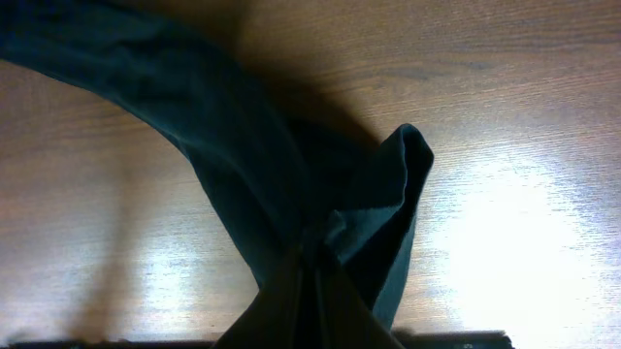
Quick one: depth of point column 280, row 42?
309 mm

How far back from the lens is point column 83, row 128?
373 mm

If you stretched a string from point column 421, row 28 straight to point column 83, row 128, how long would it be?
390 mm

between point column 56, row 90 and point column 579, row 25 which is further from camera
point column 56, row 90

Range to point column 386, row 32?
292 mm

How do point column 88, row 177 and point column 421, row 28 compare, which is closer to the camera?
point column 421, row 28

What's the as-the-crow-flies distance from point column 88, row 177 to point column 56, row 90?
108 mm

